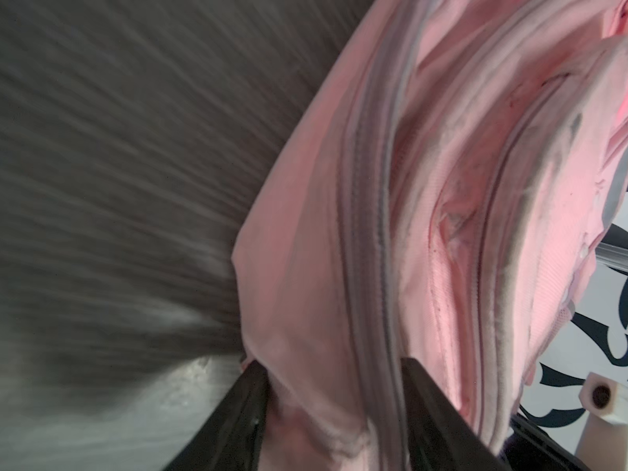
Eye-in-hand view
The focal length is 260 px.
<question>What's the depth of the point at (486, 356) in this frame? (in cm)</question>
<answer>10.8 cm.</answer>
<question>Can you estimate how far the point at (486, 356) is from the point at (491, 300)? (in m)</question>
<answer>0.025 m.</answer>
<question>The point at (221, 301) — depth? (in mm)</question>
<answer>94 mm.</answer>
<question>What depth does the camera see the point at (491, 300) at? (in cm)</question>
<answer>10.0 cm.</answer>
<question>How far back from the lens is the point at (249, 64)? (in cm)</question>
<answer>7.3 cm.</answer>
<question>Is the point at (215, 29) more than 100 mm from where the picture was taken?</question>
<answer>No.</answer>
